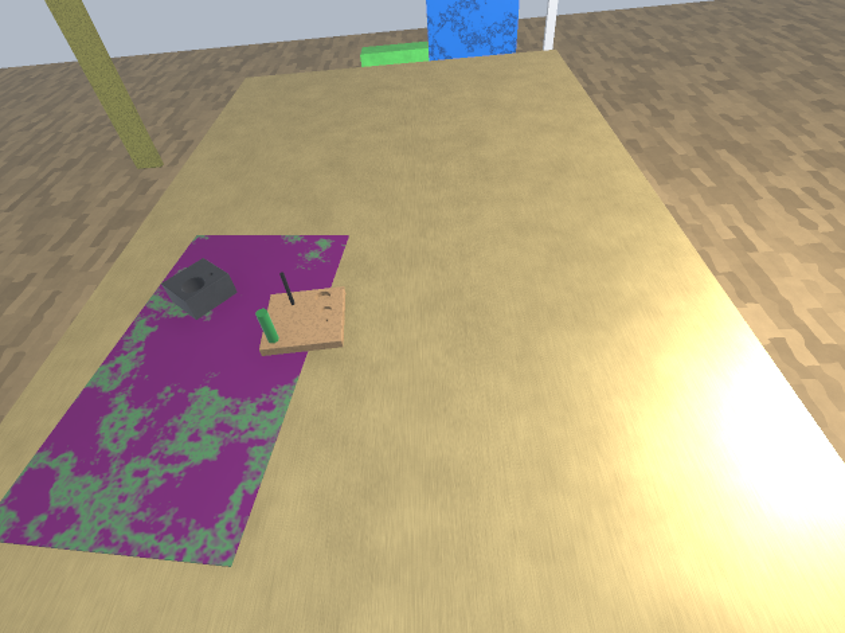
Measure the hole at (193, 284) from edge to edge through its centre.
3.3 cm.
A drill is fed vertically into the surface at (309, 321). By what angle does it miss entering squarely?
0 degrees.
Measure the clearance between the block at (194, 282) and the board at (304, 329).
6.4 cm.
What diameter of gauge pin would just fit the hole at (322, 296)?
2.1 cm.
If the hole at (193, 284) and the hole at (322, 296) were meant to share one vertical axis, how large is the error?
18.2 cm.
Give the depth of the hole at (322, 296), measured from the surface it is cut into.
0.8 cm.
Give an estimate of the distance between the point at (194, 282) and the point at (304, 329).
19.7 cm.
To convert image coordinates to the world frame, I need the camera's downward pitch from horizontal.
45 degrees.
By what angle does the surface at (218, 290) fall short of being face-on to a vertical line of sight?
89 degrees.
